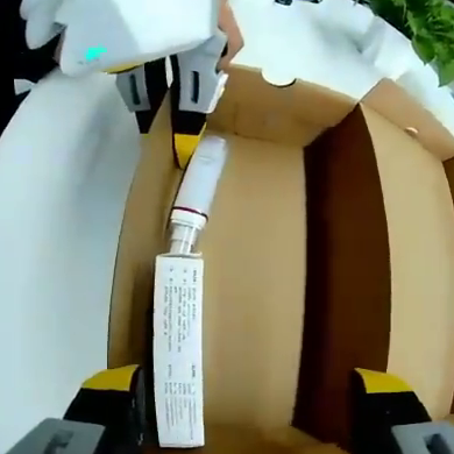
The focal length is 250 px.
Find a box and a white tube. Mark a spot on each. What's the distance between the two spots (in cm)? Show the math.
Box: pixel (343, 245), depth ≈ 18.9 cm
White tube: pixel (193, 199), depth ≈ 18.6 cm
Gap across the image ≈ 12.7 cm
Depth gap = 18.9 - 18.6 = 0.3 cm
Total distance = √(gap across the image² + depth gap²) = √(12.7² + 0.3²) = 12.7 cm
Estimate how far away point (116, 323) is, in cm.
10.4
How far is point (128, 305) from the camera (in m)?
0.119
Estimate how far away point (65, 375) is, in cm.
16.5
